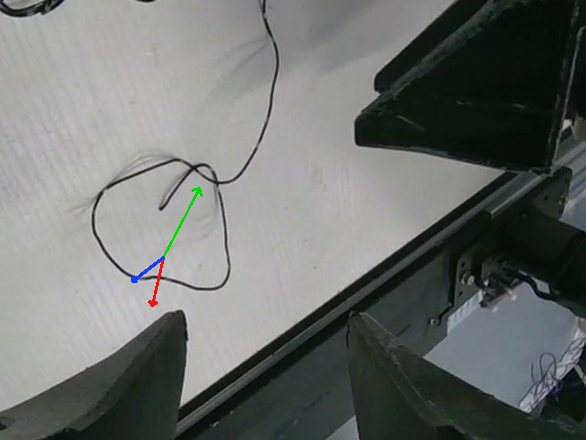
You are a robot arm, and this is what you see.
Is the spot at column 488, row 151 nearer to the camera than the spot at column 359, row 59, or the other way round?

The spot at column 488, row 151.

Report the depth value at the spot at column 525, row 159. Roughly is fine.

21 cm.

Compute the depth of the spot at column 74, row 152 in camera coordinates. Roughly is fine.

24 cm.

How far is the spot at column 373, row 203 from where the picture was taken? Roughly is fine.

41 cm.

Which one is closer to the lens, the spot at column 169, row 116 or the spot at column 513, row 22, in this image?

The spot at column 513, row 22.

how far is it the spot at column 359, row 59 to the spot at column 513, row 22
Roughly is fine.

15 cm.

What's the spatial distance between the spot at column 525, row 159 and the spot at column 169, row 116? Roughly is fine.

16 cm.

